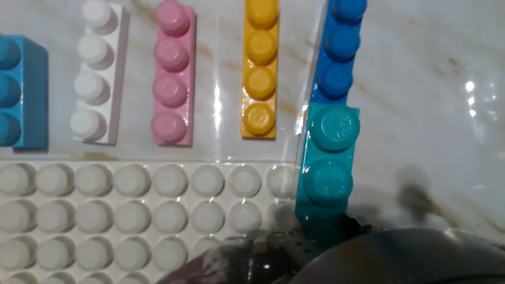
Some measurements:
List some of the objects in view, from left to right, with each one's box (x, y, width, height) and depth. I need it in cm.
1. light blue toy brick: [0, 34, 48, 116]; 30.0 cm
2. white toy brick: [0, 160, 295, 124]; 29.4 cm
3. white toy brick: [70, 0, 59, 144]; 30.1 cm
4. pink toy brick: [151, 0, 45, 147]; 30.0 cm
5. yellow toy brick: [241, 0, 38, 140]; 30.3 cm
6. blue toy brick: [310, 0, 57, 104]; 28.3 cm

